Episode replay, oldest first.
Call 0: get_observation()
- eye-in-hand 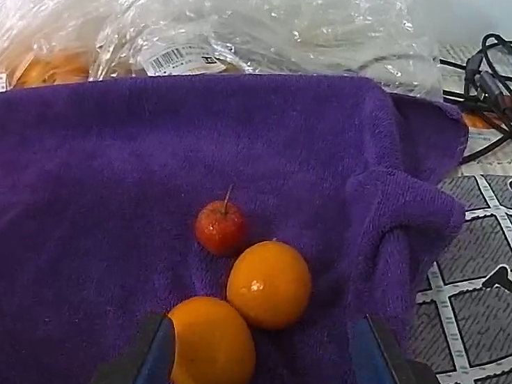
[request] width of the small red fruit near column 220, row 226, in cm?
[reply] 2.3
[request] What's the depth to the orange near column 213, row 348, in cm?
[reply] 12.9
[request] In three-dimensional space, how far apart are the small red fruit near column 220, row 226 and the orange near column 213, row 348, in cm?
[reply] 6.2
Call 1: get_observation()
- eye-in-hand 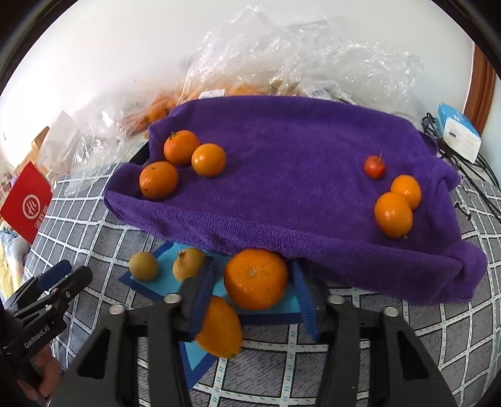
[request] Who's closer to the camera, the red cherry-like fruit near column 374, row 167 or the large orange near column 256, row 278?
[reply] large orange
